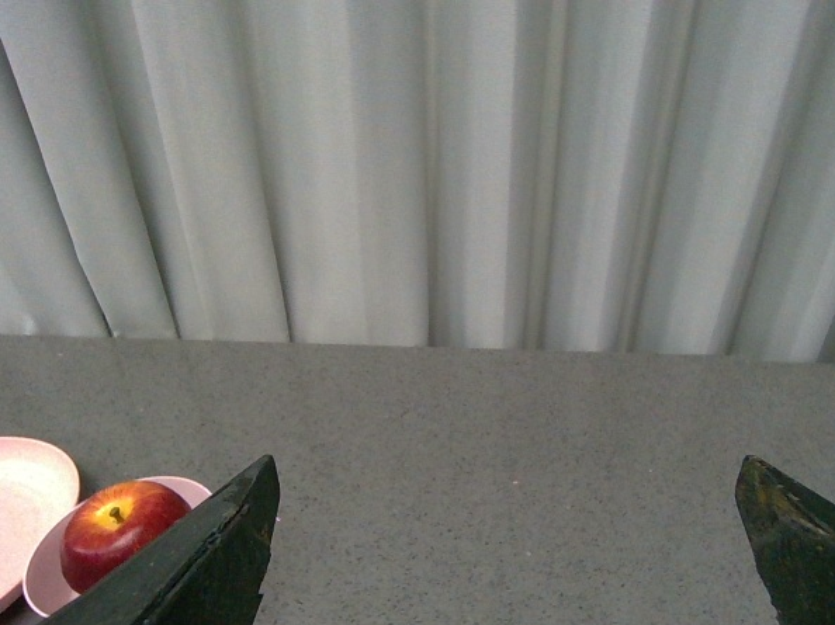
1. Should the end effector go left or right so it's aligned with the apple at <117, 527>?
Hmm, left.
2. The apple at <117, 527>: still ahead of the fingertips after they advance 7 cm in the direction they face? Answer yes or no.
yes
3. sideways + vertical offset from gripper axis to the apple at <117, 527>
The gripper should go 21.6 cm left and 20.2 cm down.
